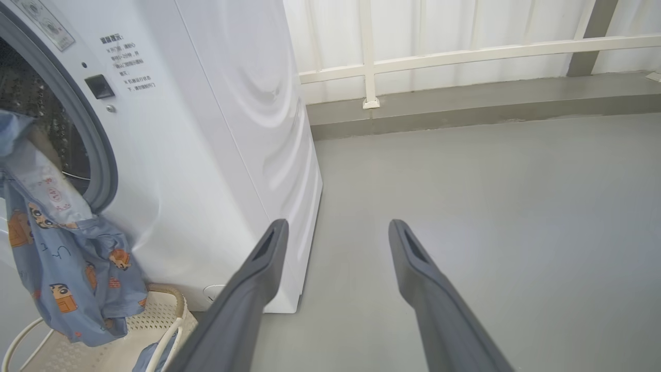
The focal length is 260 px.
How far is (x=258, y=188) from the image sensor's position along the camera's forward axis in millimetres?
356

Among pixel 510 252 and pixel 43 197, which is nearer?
pixel 43 197

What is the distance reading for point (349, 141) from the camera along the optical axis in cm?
101.9

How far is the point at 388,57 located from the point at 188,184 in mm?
931

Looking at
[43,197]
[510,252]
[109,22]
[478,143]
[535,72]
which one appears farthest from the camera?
[535,72]

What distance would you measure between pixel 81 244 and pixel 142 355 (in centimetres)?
19.0

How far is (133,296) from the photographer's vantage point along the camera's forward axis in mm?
393

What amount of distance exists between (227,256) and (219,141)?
0.572ft

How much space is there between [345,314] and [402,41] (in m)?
0.934

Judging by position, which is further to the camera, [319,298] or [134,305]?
[319,298]

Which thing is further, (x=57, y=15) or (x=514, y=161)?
(x=514, y=161)

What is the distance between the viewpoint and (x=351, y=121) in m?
0.996

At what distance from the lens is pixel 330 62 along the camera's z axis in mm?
1003

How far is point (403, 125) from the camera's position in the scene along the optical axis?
0.984 metres

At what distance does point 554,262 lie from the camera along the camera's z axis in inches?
18.96

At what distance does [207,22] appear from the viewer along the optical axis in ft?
0.846

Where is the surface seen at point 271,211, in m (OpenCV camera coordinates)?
(-0.089, 0.041, 0.391)

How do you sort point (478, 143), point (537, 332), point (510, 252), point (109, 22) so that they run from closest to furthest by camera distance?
point (109, 22)
point (537, 332)
point (510, 252)
point (478, 143)

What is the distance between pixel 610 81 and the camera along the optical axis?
2.938 ft

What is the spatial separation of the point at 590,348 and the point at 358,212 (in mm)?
488

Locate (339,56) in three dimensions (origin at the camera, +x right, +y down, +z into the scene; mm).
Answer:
(35, -496, 988)

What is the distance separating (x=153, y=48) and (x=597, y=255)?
0.751 meters

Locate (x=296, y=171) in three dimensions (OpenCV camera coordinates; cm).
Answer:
(-7.0, -2.8, 52.9)
